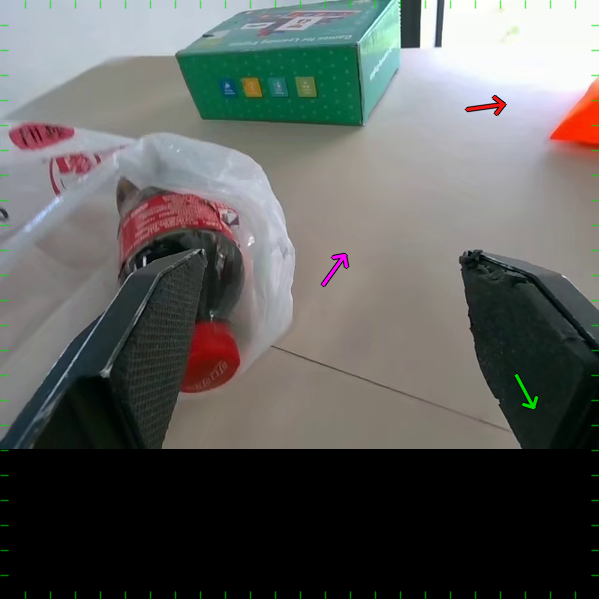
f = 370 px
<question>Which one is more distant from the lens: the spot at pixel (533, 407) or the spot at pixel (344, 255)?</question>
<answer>The spot at pixel (344, 255) is deeper.</answer>
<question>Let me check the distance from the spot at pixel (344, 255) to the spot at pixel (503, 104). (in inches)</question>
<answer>approx 9.0 in</answer>
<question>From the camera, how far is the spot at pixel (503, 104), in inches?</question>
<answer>I'd estimate 13.2 in.</answer>
